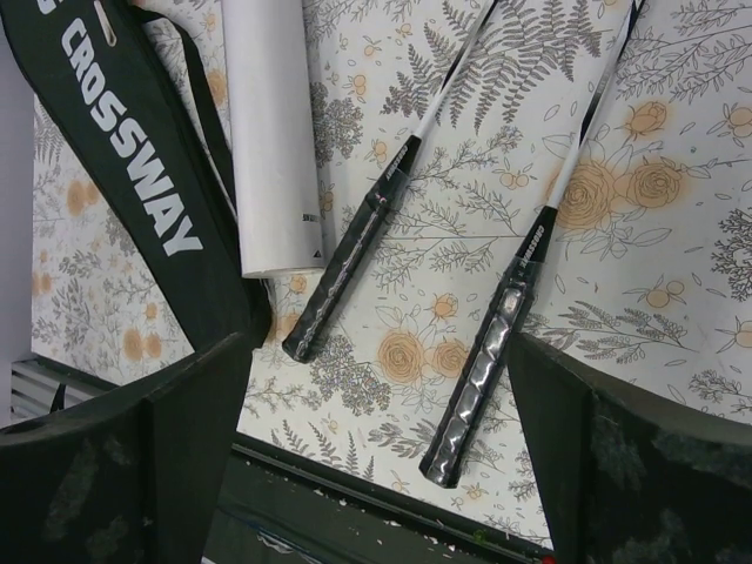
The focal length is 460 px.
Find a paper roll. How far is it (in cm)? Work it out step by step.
Position in the image: (264, 34)
Opposite edges: (231, 139), (313, 133)
Span in pixels = √((313 − 231)² + (139 − 133)²) = 82 px
Real span ≈ 6.4 cm
Distance from the camera = focal length × real span ÷ span in pixels = 460 × 6.4 ÷ 82 = 35.9 cm
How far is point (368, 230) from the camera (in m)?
0.343
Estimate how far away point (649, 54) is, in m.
0.268
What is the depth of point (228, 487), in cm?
46.2
